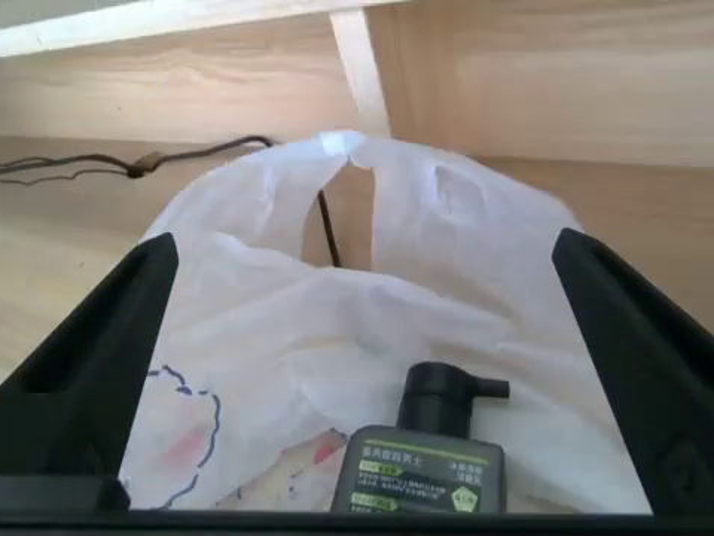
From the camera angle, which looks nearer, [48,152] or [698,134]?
[698,134]

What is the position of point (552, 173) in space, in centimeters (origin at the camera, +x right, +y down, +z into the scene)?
(13.9, -6.8, 35.1)

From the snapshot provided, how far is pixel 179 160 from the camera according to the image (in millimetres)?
517

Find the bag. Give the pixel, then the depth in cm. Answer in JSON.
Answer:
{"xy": [304, 298], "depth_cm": 22.0}

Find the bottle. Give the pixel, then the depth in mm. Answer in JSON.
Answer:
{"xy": [421, 445], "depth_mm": 201}

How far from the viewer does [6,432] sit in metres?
0.064

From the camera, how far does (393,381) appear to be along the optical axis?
235 mm

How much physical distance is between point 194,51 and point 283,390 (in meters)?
0.331

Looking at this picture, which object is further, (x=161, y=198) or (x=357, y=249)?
(x=161, y=198)

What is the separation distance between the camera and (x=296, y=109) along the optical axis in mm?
406

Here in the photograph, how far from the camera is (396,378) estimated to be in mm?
236

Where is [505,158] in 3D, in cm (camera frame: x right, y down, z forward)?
(10.7, -8.0, 35.7)

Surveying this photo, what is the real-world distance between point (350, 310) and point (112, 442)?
0.508ft

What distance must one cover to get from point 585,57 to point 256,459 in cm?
28.5

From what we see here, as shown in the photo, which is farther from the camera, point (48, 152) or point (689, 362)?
point (48, 152)

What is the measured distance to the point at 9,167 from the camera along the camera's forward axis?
2.085ft

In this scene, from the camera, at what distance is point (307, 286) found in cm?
21.9

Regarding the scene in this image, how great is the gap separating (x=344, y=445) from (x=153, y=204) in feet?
1.114

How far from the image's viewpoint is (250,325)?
0.693ft
